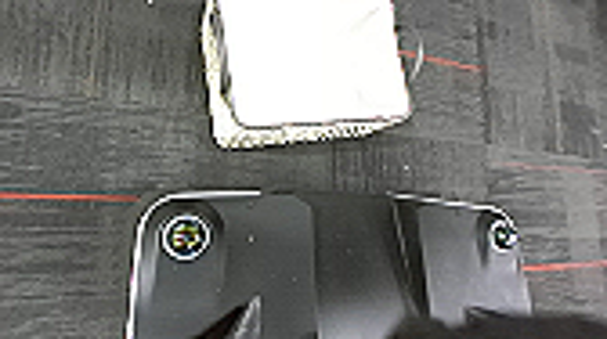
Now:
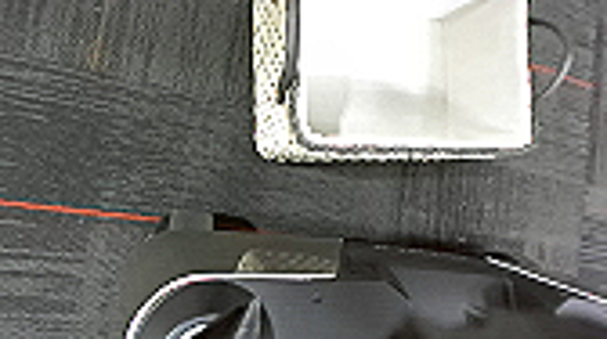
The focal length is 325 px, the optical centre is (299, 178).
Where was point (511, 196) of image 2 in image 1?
[424, 158]
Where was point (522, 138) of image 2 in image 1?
[402, 108]
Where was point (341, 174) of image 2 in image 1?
[285, 154]
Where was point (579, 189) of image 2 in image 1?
[480, 148]
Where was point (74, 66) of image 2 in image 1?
[75, 95]
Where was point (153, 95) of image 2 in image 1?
[135, 110]
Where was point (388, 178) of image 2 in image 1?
[322, 153]
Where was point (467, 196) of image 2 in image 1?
[388, 161]
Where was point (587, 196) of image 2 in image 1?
[488, 153]
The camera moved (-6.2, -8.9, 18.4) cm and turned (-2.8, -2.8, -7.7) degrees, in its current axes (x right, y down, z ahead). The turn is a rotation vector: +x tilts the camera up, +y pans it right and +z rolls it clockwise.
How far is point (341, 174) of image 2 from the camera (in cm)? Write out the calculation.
In image 1: (285, 154)
Lens distortion: small
Corrected for the turn = (285, 154) rotated by (2.8, 2.8, 7.7) degrees = (305, 137)
Parallax in y = 137 - 174 = -37 px
Pixels from centre = 137 - 178 = -41 px
Depth = (focal length · move down - pixels from centre · move ahead) / parallax = (325 · (-8.9) - (-41) · 18.4) / (-37) = (-2892.5 - (-754.4)) / (-37) = -2138.1 / (-37) = 57.8 cm
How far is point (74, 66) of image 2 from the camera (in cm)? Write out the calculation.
In image 1: (75, 95)
Lens distortion: small
Corrected for the turn = (75, 95) rotated by (2.8, 2.8, 7.7) degrees = (108, 53)
Parallax in x = 108 - 74 = 34 px
Pixels from centre = 108 - 299 = -191 px
Depth = (focal length · move right - pixels from centre · move ahead) / parallax = (325 · (-6.2) - (-191) · 18.4) / 34 = (-2015 - (-3514.4)) / 34 = 1499.4 / 34 = 44.1 cm
